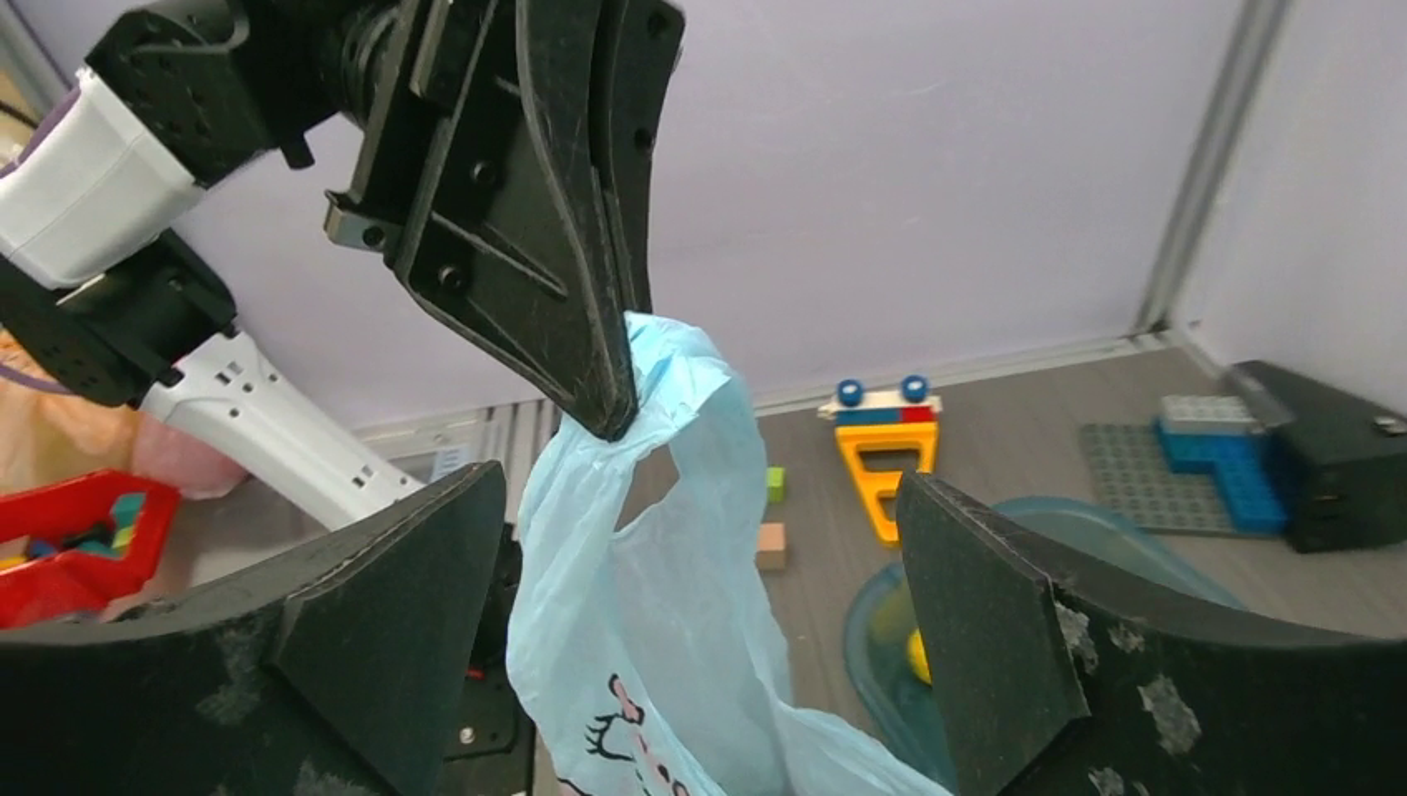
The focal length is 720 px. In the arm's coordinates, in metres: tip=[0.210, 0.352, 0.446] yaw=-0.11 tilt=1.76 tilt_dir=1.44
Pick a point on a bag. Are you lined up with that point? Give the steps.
Bag: pixel (647, 642)
Going straight down, the gripper lands: below the image
Gap right in the image ≈ -0.030 m
Gap up in the image ≈ 0.041 m
Image right, in the arm's axes = (cos(yaw), sin(yaw)) = (cos(-0.11), sin(-0.11)) = (0.994, -0.110)
Image up, in the arm's axes = (-sin(yaw), cos(yaw)) = (0.110, 0.994)
Move = gap right × image right + gap up × image up = -0.030 × (0.994, -0.110) + 0.041 × (0.110, 0.994) = (-0.025, 0.044) m
Target = tip + move = (0.210, 0.352) + (-0.025, 0.044) = (0.185, 0.396) m
Length of the move = √((-0.025)² + 0.044²) = 0.051 m
Lined up (within 0.02 m)? 0.051 ≥ 0.02, so no
